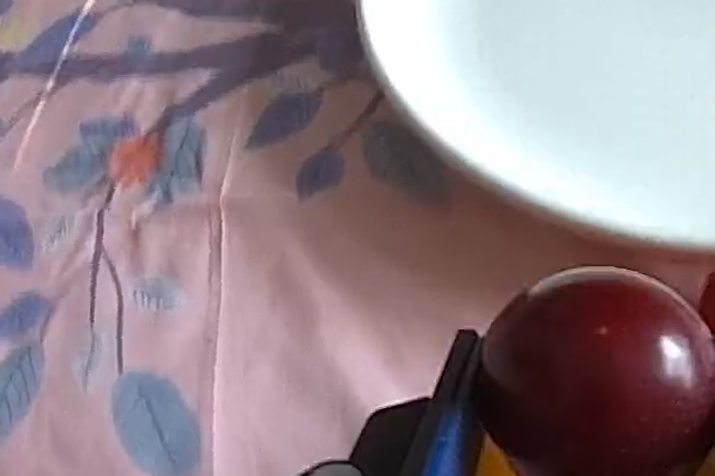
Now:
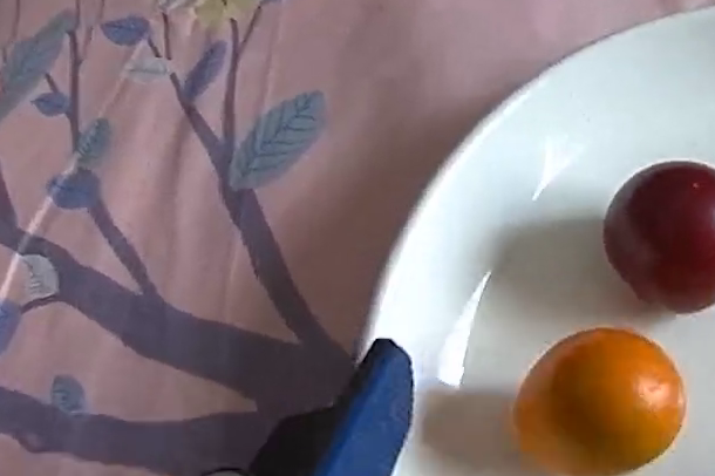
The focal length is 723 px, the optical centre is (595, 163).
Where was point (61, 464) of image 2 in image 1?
[128, 83]
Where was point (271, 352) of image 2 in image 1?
[294, 2]
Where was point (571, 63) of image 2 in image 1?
out of view
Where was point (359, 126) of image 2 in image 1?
out of view
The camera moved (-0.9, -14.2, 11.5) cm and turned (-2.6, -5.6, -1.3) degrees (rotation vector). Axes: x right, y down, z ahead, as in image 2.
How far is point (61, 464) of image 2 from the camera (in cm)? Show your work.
Match in image 1: (128, 83)
Lens distortion: too large to triangulate
Depth by eye ≈ 16.1 cm
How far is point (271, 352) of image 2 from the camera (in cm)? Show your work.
Match in image 1: (294, 2)
Lens distortion: too large to triangulate
Depth by eye ≈ 18.8 cm
